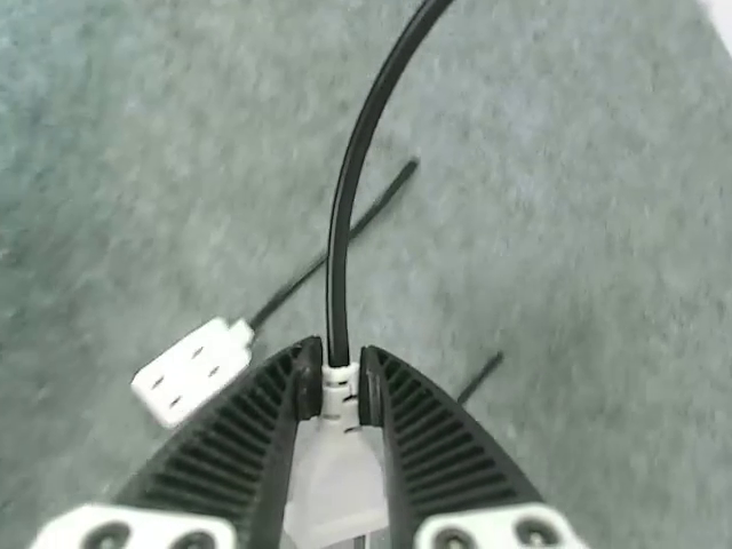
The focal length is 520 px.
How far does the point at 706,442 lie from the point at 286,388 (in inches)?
13.55

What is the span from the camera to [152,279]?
26.0 cm

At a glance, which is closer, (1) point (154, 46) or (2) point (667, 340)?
(1) point (154, 46)

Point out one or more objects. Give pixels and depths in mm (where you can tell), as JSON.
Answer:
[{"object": "grey counter", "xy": [595, 229], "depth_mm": 316}, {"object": "white plug", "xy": [334, 395], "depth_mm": 124}, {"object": "outlet socket", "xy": [191, 371], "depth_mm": 262}, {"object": "black cord", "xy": [345, 219]}]

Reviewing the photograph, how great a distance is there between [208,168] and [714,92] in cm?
31.8

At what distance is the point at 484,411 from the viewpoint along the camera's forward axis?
0.998 feet

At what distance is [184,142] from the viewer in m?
0.269

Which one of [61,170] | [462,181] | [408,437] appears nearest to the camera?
[408,437]

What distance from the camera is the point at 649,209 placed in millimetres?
325

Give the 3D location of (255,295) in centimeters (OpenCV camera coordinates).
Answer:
(-5.6, 1.4, 27.6)

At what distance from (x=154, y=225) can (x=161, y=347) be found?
0.062 m

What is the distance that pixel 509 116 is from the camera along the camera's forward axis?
30.3cm

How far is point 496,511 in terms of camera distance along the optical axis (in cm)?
7.7

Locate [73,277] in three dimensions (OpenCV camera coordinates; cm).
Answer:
(-13.8, 0.4, 25.1)

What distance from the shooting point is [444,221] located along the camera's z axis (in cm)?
29.6

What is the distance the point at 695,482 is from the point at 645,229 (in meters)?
0.169

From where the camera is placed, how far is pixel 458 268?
0.298m

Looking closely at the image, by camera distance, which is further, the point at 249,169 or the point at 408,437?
the point at 249,169
